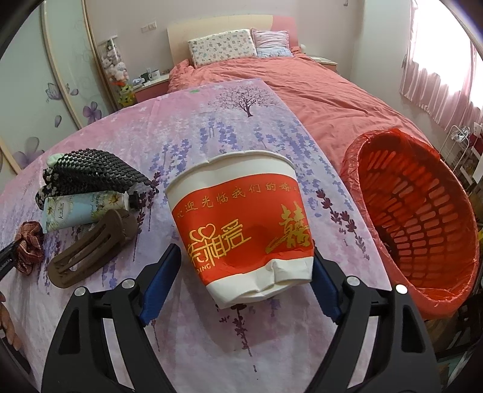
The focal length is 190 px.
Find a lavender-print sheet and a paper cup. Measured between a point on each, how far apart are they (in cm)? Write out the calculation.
Lavender-print sheet: at (211, 136), depth ≈ 20.8 cm
Paper cup: at (241, 229), depth ≈ 9.0 cm
Difference in the image plane ≈ 9.4 cm
Depth difference = 20.8 − 9.0 = 11.8 cm
Straight-line distance = √(difference in the image plane² + depth difference²) = √(9.4² + 11.8²) = 15.1 cm
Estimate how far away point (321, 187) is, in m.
0.150
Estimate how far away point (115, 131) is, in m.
0.259
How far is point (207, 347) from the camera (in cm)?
8.2
